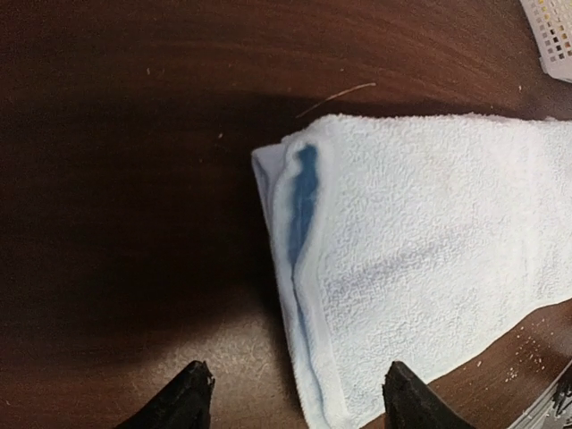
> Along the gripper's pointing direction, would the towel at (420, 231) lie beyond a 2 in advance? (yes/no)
Yes.
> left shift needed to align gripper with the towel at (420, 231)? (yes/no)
No.
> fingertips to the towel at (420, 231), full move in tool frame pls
2.6 in to the right / 0.8 in up / 2.8 in forward.
